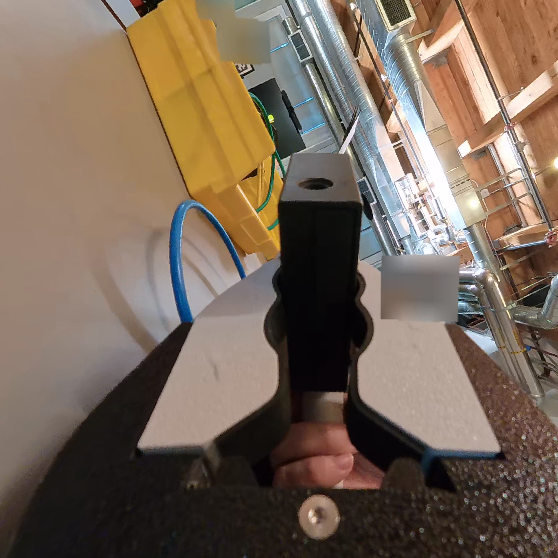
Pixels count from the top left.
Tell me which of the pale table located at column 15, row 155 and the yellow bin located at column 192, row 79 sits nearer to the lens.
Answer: The pale table.
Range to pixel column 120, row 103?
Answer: 11.6 inches.
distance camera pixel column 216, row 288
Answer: 11.7 inches.
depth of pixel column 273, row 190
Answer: 22.8 inches.
